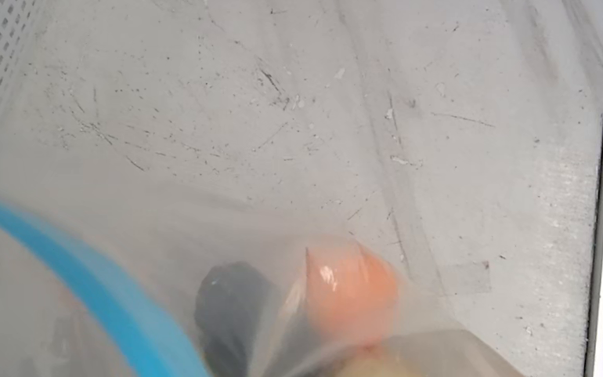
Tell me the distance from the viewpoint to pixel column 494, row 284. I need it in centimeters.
About 35.6 centimeters.
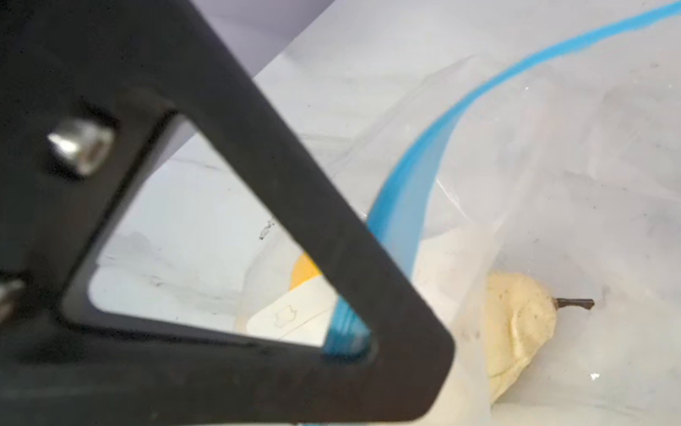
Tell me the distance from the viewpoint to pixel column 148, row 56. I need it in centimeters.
About 8.1 centimeters.
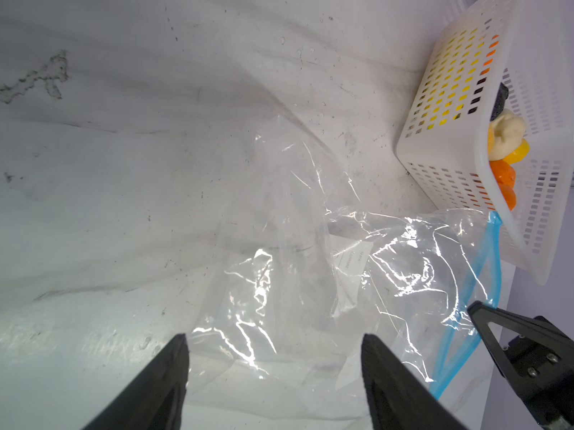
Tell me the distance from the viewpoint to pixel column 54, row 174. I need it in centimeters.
About 13.4 centimeters.
